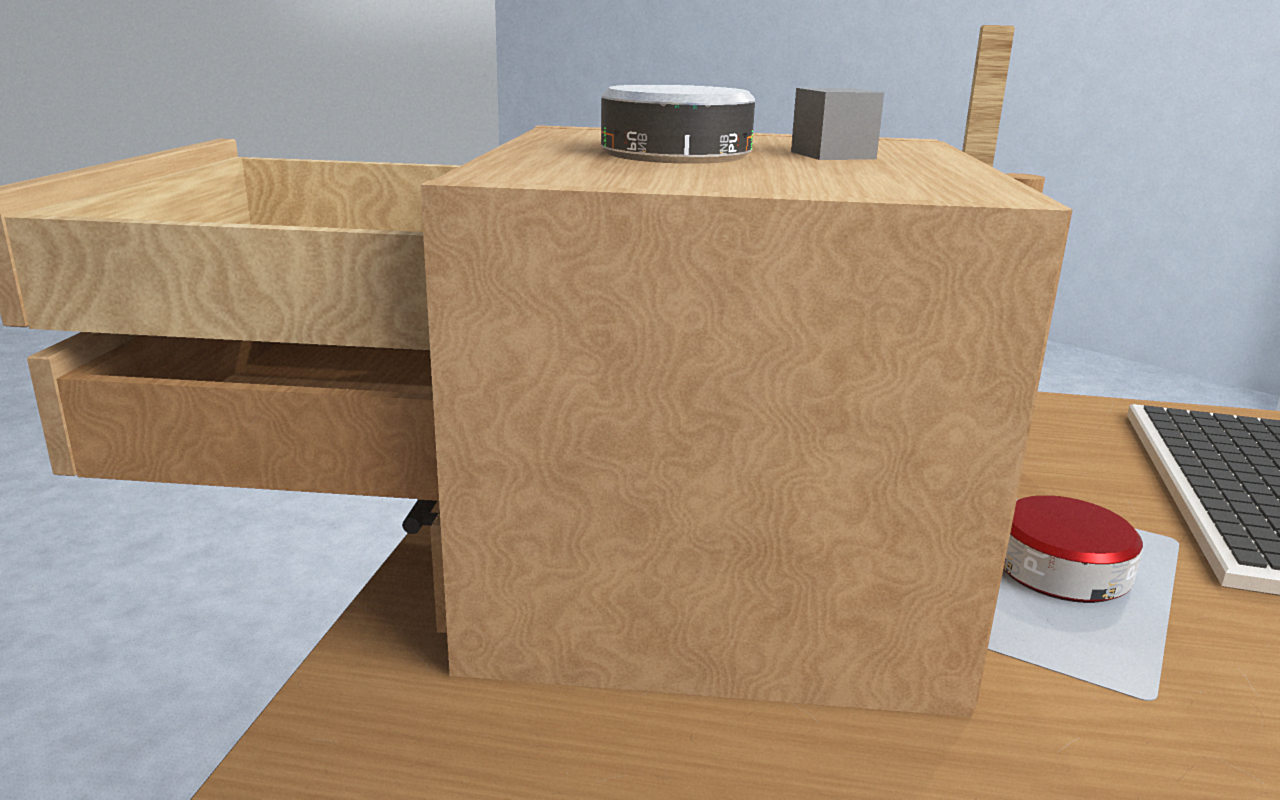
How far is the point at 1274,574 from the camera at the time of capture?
0.597m

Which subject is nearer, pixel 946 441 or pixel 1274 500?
pixel 946 441

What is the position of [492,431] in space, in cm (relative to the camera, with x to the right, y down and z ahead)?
(-7.0, 1.5, 44.9)

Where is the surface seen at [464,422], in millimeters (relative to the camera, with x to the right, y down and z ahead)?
(-84, 11, 449)

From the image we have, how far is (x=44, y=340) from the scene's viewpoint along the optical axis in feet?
11.011

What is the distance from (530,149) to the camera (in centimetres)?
53.7

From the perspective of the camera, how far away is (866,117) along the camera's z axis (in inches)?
20.61

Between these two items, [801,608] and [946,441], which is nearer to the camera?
[946,441]

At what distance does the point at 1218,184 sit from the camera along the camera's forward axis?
3.121 m

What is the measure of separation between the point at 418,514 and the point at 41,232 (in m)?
0.241

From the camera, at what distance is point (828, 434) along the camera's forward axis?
435 mm

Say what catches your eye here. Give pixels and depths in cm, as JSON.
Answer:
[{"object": "block", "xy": [837, 123], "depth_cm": 52.0}]

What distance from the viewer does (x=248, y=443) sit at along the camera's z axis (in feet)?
1.596

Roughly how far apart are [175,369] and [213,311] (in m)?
0.139

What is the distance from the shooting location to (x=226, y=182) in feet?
2.097

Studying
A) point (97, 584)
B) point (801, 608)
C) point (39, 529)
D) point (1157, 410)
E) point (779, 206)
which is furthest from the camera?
point (39, 529)

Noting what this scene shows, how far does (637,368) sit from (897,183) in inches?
6.07

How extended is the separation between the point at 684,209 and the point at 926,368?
5.06 inches
